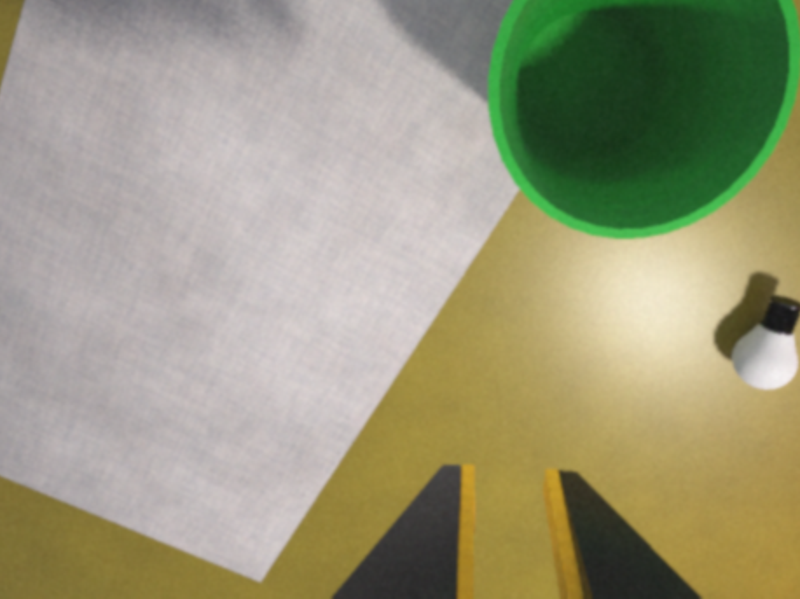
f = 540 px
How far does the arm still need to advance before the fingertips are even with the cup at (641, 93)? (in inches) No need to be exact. 6 inches
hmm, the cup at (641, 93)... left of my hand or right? right
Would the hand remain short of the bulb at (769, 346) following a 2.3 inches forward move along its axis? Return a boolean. true
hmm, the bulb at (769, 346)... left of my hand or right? right
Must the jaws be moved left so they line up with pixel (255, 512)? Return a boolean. true
